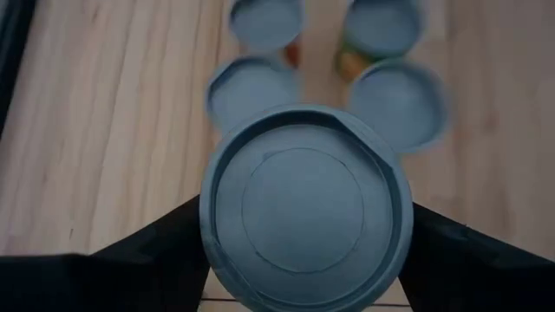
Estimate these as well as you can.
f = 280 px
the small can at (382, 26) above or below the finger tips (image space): above
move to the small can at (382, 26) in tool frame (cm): 7 to the right, 8 up and 15 forward
